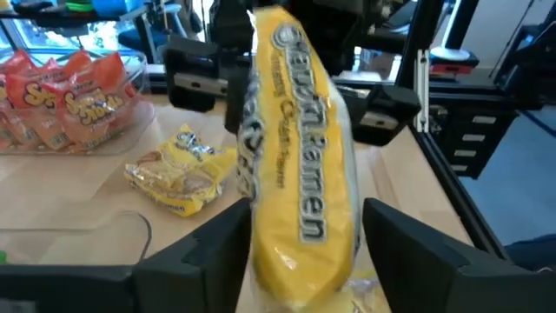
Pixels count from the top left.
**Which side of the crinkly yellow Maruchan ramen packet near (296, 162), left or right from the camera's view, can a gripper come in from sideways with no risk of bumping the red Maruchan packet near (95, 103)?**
right

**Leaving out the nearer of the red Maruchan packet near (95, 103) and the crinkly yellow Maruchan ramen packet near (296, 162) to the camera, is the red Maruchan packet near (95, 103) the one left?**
yes

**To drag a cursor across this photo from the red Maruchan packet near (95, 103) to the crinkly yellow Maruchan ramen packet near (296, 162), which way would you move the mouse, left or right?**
right

